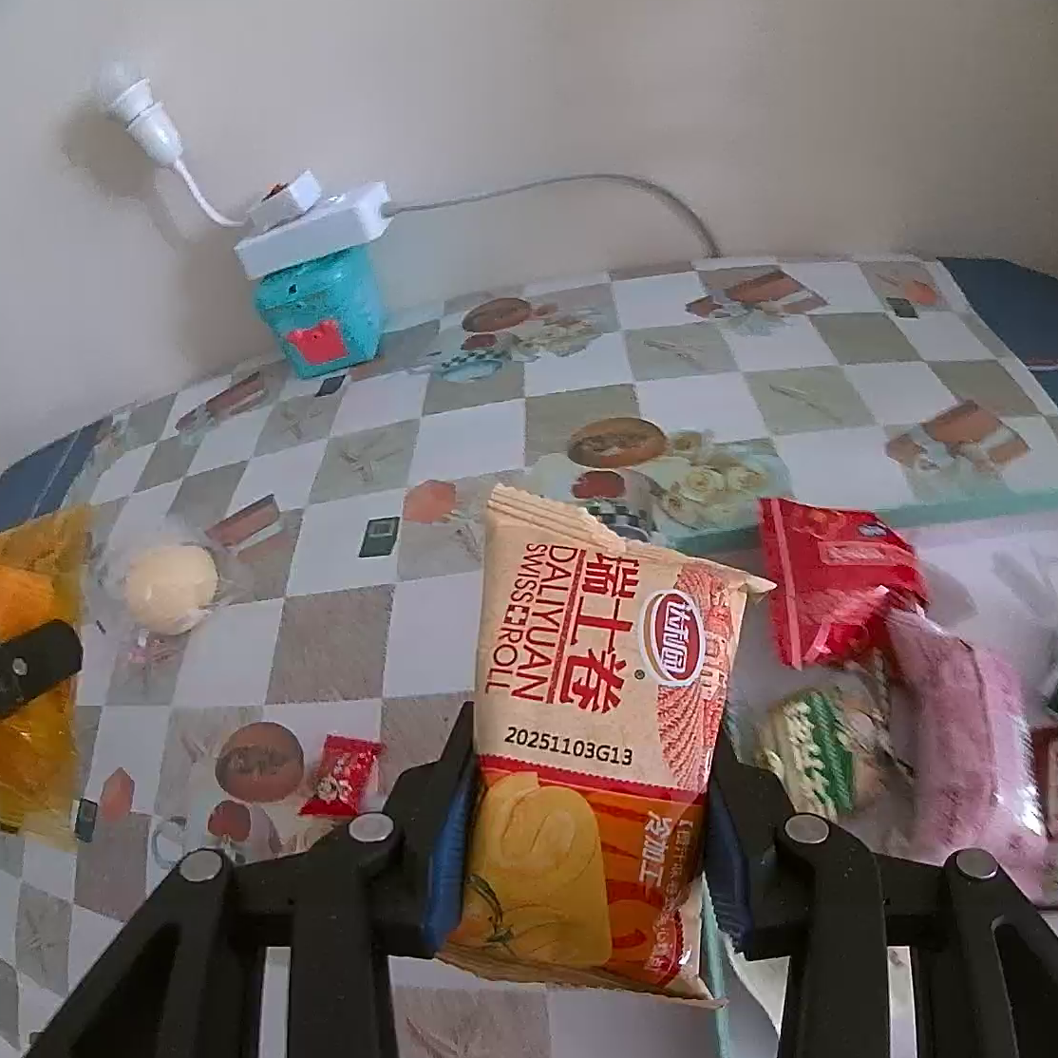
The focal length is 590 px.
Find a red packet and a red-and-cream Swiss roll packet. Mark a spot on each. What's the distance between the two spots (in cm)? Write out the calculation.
Red packet: at (842, 569), depth ≈ 19.8 cm
Red-and-cream Swiss roll packet: at (605, 651), depth ≈ 10.1 cm
Difference in the image plane ≈ 9.2 cm
Depth difference = 19.8 − 10.1 = 9.7 cm
Straight-line distance = √(difference in the image plane² + depth difference²) = √(9.2² + 9.7²) = 13.4 cm
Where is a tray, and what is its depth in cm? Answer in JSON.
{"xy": [1000, 560], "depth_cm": 23.5}
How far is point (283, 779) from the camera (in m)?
0.226
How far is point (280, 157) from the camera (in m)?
0.315
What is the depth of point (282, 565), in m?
0.298
